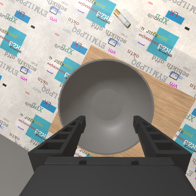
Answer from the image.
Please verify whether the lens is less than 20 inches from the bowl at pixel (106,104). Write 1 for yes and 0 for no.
1
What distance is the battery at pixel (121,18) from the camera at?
roughly 8.9 inches
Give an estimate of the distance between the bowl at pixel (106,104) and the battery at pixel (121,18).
roughly 7.2 inches
